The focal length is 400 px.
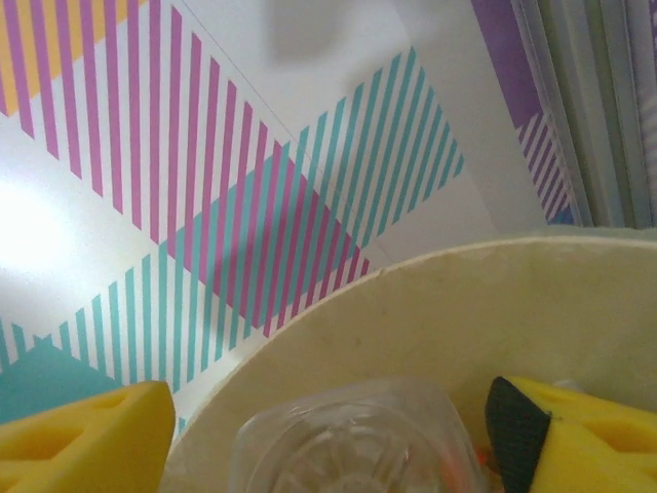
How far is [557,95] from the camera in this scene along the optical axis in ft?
0.797

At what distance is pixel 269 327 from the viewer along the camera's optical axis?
10.70 inches

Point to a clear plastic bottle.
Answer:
[349, 447]

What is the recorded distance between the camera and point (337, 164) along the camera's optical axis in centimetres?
23.2

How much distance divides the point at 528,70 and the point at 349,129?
0.384 feet

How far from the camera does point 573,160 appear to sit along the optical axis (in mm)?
270

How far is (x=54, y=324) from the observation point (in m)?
0.225

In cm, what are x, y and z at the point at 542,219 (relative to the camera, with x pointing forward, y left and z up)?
(30.1, -16.4, 2.2)

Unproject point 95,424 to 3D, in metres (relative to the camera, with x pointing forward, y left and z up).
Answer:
(0.069, 0.039, -0.030)

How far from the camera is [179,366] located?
265 millimetres

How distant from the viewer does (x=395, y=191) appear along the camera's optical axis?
0.252 meters

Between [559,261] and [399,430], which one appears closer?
[559,261]

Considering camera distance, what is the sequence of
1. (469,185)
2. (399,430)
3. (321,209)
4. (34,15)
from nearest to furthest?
1. (34,15)
2. (399,430)
3. (321,209)
4. (469,185)

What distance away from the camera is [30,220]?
197 millimetres

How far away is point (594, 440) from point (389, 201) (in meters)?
0.201

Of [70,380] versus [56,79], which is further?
[70,380]

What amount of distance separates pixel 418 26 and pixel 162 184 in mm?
157

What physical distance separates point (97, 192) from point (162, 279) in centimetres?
6.0
